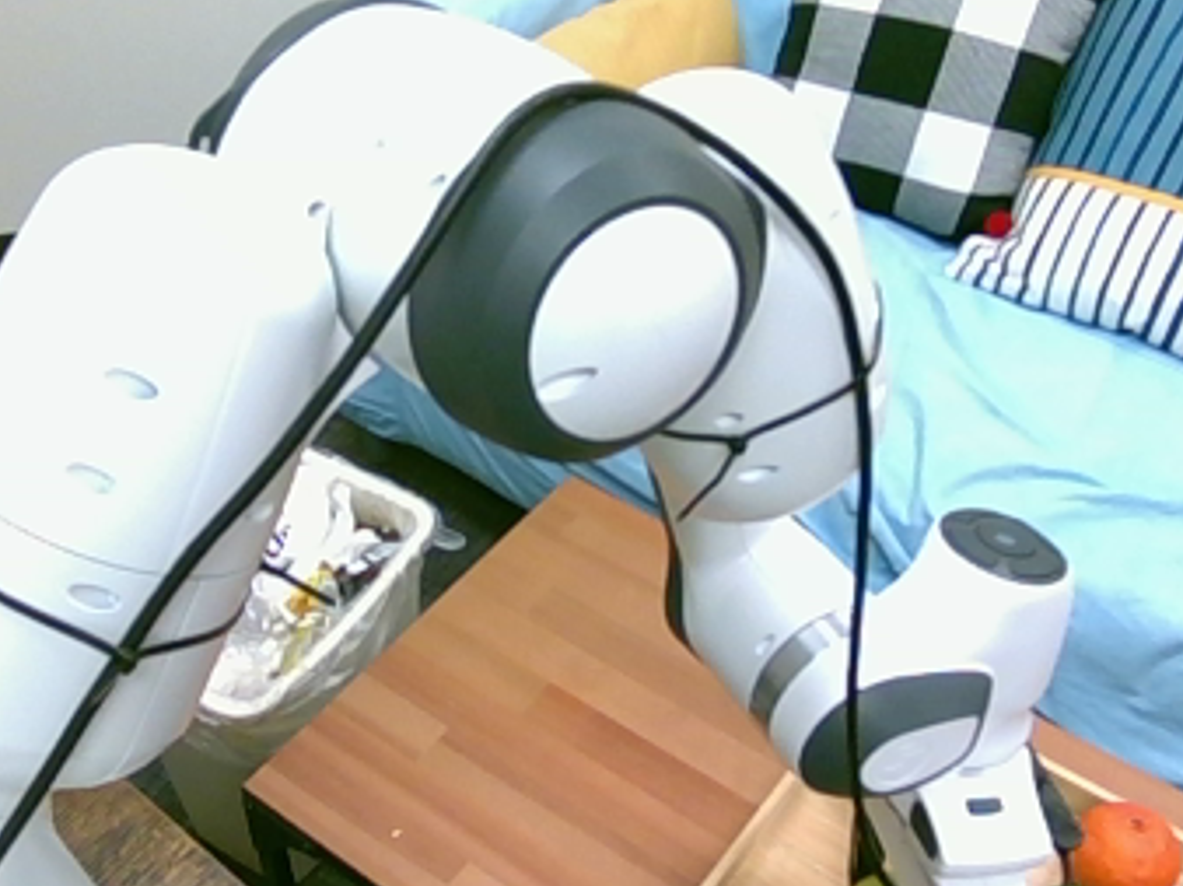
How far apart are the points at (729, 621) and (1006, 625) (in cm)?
13.9
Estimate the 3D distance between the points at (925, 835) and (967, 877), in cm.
3.1
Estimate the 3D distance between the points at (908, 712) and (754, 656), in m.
0.09
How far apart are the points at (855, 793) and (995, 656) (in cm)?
10.0
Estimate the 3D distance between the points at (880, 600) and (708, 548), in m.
0.09
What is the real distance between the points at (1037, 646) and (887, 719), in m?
0.10
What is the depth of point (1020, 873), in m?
0.77
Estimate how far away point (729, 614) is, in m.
0.75
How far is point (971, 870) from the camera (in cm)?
75.6
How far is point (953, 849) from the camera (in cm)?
75.2
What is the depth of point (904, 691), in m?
0.68
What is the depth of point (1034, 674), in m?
0.73
